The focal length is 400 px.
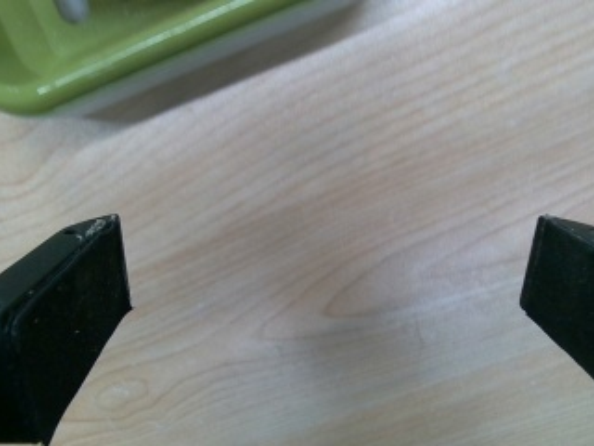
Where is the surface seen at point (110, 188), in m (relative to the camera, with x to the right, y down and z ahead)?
(-0.070, -0.013, 0.147)

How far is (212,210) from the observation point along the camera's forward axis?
5.86 inches

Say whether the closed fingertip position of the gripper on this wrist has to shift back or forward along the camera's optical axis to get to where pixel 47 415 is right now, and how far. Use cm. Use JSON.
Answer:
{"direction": "back", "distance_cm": 4.9}

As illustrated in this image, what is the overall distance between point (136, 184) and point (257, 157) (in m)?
0.046

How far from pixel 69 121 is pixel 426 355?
0.162 meters

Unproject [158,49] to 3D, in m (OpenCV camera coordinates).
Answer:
(-0.036, -0.045, 0.102)

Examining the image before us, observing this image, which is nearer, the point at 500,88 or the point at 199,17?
the point at 199,17

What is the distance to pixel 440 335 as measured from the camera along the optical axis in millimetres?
160

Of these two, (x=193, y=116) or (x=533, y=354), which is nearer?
(x=193, y=116)

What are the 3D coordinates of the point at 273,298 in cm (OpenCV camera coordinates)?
(-0.9, 2.9, 15.7)

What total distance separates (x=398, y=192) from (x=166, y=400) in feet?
0.420

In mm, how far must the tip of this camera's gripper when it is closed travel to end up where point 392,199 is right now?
48

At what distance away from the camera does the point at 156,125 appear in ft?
0.464

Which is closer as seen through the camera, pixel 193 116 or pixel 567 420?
pixel 193 116

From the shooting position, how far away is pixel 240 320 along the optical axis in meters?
0.159

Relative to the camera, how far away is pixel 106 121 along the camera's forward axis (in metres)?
0.141

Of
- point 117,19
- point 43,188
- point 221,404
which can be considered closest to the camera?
point 117,19

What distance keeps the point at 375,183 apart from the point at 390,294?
0.044 m

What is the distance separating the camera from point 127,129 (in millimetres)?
142

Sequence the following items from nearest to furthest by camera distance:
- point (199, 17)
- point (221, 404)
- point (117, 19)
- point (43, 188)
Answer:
point (199, 17) → point (117, 19) → point (43, 188) → point (221, 404)

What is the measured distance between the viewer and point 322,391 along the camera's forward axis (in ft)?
0.546

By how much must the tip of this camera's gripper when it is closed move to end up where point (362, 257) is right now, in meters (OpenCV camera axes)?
(0.019, 0.006, 0.040)

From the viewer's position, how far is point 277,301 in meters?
0.157

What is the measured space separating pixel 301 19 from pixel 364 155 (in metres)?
0.050

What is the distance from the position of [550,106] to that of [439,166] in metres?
0.041

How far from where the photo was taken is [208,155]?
144 mm

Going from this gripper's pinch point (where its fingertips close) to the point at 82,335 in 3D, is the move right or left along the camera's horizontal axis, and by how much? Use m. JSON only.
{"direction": "left", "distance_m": 0.046}
